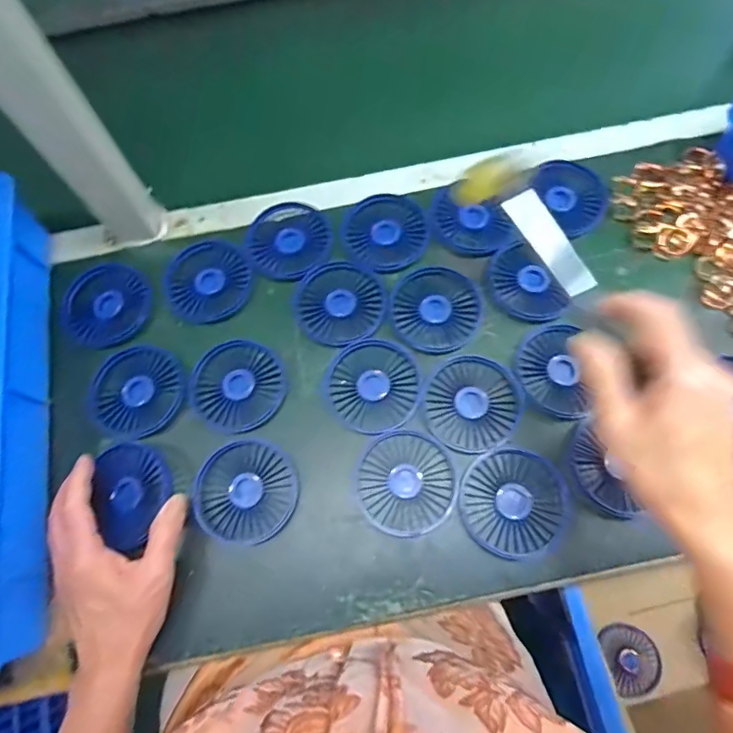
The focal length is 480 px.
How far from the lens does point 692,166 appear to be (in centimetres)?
48.9

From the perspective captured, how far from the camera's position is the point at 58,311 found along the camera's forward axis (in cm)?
48.5

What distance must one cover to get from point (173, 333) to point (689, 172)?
54.3 cm

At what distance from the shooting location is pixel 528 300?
46.1cm

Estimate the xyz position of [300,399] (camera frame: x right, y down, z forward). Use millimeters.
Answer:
(-61, 30, 448)

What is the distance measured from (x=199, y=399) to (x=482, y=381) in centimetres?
26.2

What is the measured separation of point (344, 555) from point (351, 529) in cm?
2.2

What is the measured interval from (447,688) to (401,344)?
27.2 cm

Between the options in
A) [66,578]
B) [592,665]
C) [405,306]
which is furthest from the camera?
[592,665]

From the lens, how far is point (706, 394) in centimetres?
26.8

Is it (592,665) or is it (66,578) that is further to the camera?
(592,665)

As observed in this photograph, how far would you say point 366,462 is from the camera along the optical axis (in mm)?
426

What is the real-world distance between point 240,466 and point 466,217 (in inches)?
12.87

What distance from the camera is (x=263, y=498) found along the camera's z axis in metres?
0.424

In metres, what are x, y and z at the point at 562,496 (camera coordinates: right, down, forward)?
(0.163, 0.107, 0.403)

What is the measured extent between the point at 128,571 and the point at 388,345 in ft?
0.925

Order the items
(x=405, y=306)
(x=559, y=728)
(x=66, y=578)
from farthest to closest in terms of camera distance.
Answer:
(x=405, y=306) → (x=66, y=578) → (x=559, y=728)

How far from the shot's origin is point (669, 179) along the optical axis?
492mm

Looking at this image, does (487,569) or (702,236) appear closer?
(487,569)

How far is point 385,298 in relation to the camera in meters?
0.470

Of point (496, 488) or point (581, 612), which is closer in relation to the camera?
point (496, 488)

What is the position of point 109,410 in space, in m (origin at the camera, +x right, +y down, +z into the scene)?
(-0.241, 0.041, 0.454)

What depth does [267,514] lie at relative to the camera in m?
0.419
